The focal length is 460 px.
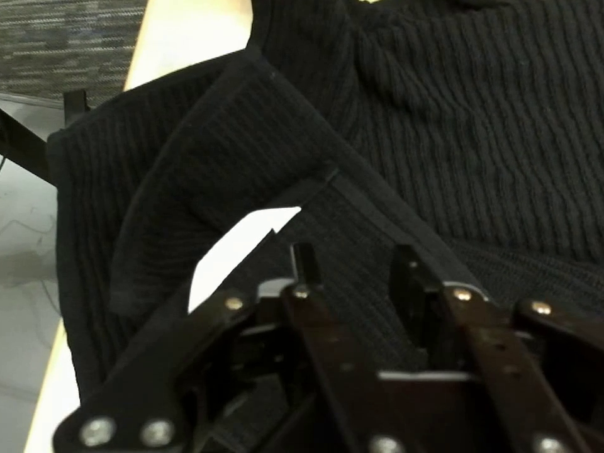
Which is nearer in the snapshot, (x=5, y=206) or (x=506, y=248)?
(x=506, y=248)

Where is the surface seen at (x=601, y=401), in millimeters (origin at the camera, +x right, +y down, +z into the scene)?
(67, 40, 109)

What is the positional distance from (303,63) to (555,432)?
0.755 feet

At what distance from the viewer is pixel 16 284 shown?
1.270 meters

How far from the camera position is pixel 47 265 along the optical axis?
1280 mm

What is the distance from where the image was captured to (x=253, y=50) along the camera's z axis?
0.249m

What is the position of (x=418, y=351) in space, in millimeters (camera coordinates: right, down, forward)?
(55, 59, 221)

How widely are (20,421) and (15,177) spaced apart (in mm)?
691

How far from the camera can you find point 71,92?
1.397 meters

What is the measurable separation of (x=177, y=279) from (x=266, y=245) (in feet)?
0.154

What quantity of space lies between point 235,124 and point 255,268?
79 mm

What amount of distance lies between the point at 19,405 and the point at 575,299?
1.405 metres

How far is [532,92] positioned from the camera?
26.2 cm

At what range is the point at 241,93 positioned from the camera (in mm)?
244

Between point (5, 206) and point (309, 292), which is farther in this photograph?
point (5, 206)

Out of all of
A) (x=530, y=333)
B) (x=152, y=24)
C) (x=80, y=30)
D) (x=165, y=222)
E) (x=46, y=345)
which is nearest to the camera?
(x=530, y=333)

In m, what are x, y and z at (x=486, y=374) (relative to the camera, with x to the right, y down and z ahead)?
(0.035, 0.028, 0.091)

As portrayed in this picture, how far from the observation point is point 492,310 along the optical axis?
123 mm

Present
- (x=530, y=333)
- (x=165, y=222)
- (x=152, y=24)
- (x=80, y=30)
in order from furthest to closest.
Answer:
(x=80, y=30) > (x=152, y=24) > (x=165, y=222) > (x=530, y=333)

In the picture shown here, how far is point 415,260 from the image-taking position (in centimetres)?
15.5

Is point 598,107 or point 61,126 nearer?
point 598,107

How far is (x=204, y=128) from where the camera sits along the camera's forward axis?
23.7cm

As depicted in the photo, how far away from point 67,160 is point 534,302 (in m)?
0.263
